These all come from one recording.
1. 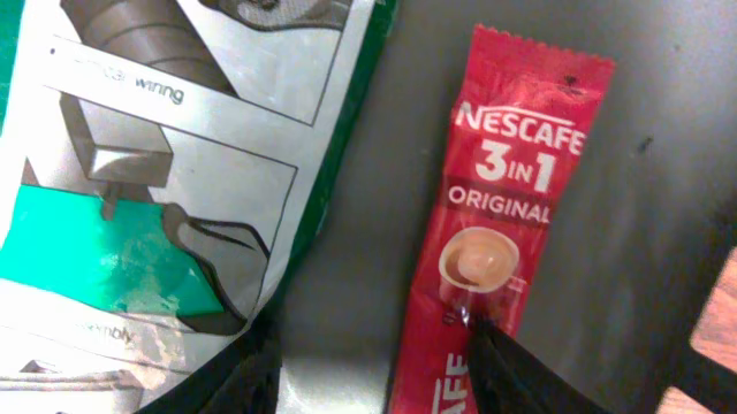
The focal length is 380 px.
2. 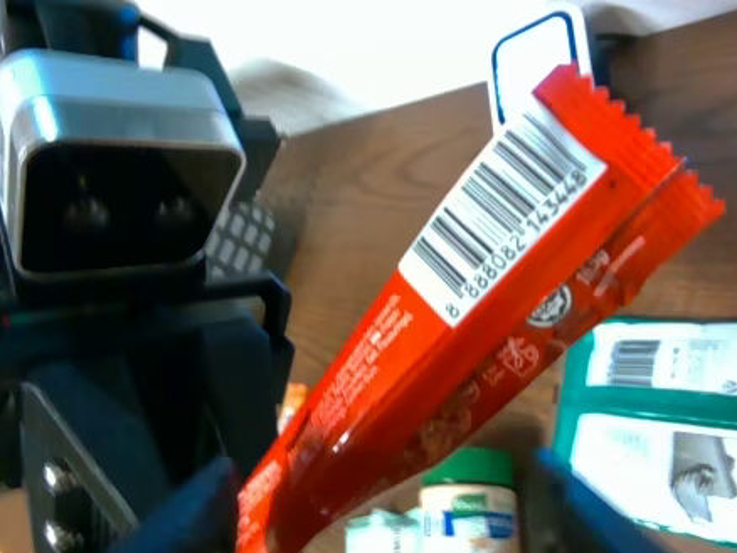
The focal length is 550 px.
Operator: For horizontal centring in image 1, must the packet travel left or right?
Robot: Left.
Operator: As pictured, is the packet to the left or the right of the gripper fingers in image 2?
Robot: Right.
